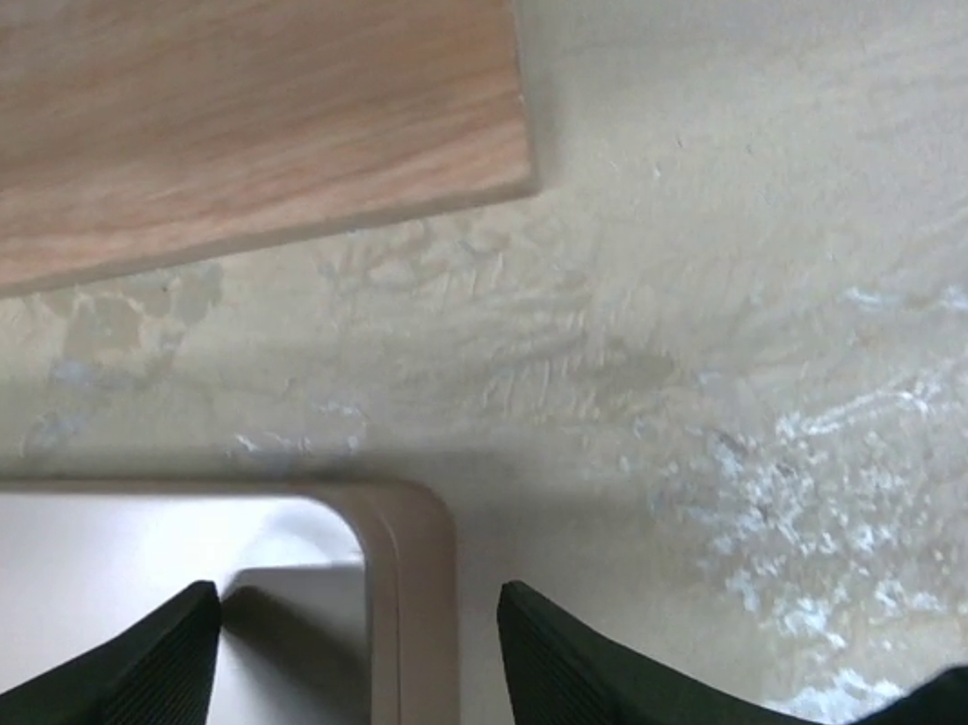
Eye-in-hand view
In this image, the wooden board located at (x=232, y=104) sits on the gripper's left.
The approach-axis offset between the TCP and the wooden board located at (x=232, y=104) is 5 inches.
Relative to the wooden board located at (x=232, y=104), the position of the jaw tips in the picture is lower.
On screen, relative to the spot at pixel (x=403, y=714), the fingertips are higher.
